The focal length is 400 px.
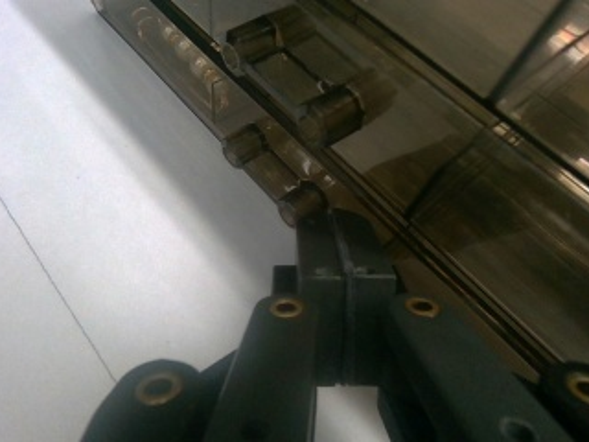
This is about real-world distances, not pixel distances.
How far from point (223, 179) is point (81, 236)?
45 mm

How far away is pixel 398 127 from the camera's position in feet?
0.248

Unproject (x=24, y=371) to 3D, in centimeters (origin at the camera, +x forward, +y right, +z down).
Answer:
(9.7, -6.6, 3.7)

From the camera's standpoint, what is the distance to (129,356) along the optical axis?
0.102 meters

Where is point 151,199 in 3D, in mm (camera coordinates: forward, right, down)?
(124, -44, -7)

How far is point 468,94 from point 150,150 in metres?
0.104

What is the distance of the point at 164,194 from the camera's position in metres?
0.125

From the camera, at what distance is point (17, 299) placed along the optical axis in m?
0.105

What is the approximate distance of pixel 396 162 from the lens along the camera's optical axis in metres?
0.081

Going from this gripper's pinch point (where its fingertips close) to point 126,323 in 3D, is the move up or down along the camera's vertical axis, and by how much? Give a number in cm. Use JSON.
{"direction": "down", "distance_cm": 2.1}

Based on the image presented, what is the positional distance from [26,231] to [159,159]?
0.043 metres

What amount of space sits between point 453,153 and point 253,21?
0.167 ft

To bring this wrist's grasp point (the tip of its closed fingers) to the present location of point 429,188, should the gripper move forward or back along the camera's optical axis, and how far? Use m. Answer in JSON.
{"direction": "back", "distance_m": 0.033}

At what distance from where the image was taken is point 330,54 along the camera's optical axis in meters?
0.078

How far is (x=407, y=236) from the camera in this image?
83 millimetres

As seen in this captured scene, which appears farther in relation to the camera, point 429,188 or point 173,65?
point 173,65

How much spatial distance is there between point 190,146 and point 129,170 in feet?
0.069

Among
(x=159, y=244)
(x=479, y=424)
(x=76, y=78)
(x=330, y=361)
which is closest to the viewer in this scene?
(x=479, y=424)

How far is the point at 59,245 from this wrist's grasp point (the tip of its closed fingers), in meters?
0.075

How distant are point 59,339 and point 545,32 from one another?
0.118 m

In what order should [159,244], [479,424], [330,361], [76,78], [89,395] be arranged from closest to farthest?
[479,424] < [330,361] < [89,395] < [159,244] < [76,78]

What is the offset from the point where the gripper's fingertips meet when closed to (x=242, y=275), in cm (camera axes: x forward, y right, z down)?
(0.3, -2.4, 0.9)

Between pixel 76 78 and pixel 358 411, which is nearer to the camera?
pixel 358 411

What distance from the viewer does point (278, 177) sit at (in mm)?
102

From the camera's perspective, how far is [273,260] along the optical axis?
119mm

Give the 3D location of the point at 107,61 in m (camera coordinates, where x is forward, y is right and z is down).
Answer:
(0.149, -0.070, -0.060)
